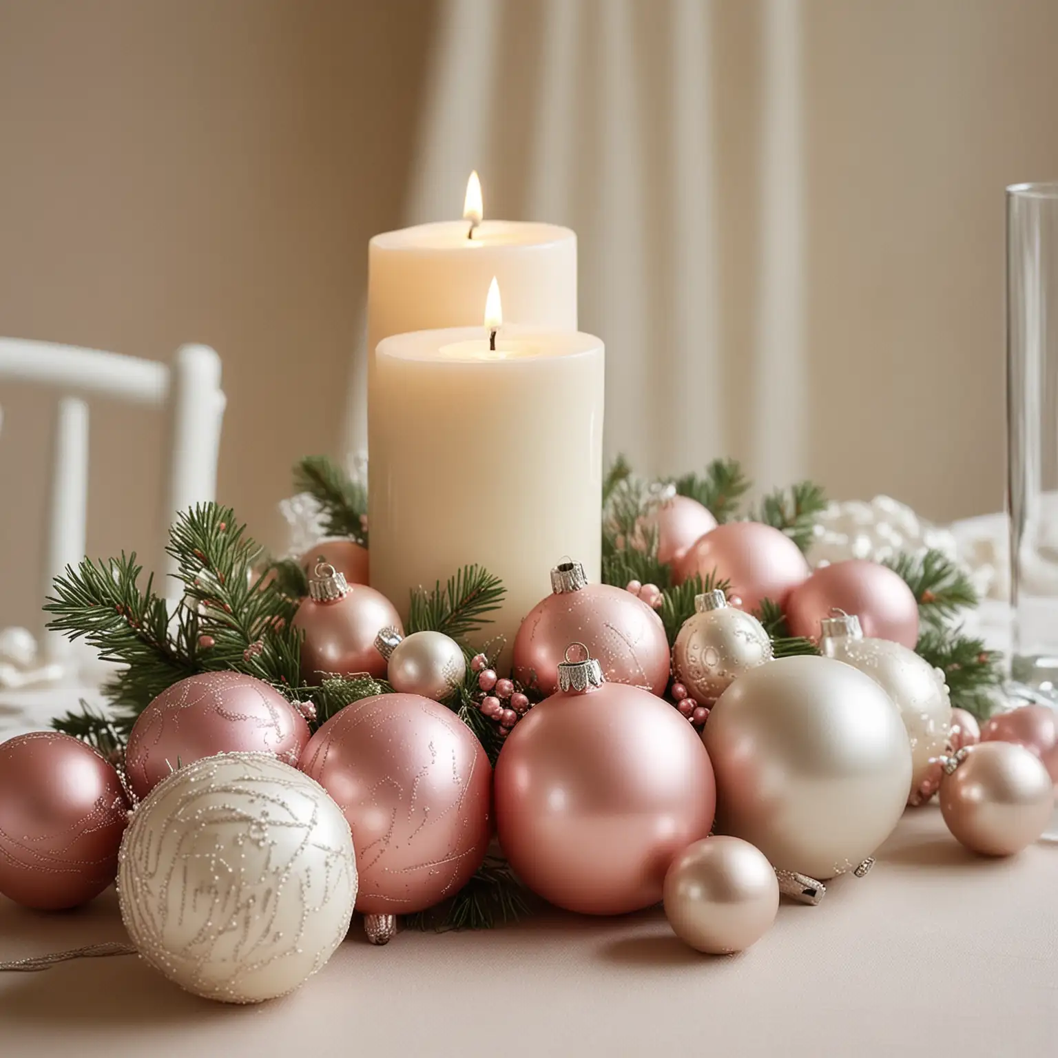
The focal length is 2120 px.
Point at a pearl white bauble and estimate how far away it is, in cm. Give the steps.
Location: (238, 878)
Edge pixels: (228, 1001), (246, 753)
Size in pixels = sqrt((246 - 228)^2 + (1001 - 753)^2) = 249 px
Real size: about 7.1 cm
Distance from the camera = focal length * real size / size in pixels = 2120 * 7.1 / 249 = 60.4 cm
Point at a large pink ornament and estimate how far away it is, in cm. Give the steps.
Location: (600, 793)
Edge pixels: (585, 912), (615, 684)
Size in pixels = sqrt((615 - 585)^2 + (912 - 684)^2) = 230 px
Real size: about 7.1 cm
Distance from the camera = focal length * real size / size in pixels = 2120 * 7.1 / 230 = 65.4 cm
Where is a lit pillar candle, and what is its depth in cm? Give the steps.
Location: (485, 459)
Edge pixels: (481, 637), (497, 297)
Size in pixels = sqrt((497 - 481)^2 + (637 - 297)^2) = 340 px
Real size: about 11.8 cm
Distance from the camera = focal length * real size / size in pixels = 2120 * 11.8 / 340 = 73.6 cm
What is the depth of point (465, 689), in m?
0.713
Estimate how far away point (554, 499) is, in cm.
74.3
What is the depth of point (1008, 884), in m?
0.697
